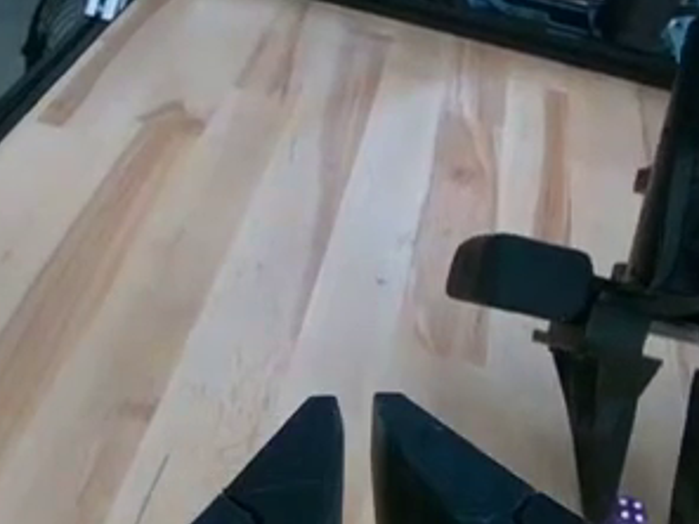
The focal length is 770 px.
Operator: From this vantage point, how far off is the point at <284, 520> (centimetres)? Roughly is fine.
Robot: roughly 7cm
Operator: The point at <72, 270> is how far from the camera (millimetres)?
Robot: roughly 353mm
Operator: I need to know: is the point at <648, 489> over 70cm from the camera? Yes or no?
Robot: no
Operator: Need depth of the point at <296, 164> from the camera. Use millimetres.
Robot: roughly 449mm
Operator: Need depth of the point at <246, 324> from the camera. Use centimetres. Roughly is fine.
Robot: roughly 35cm
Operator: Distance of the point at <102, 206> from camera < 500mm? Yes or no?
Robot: yes
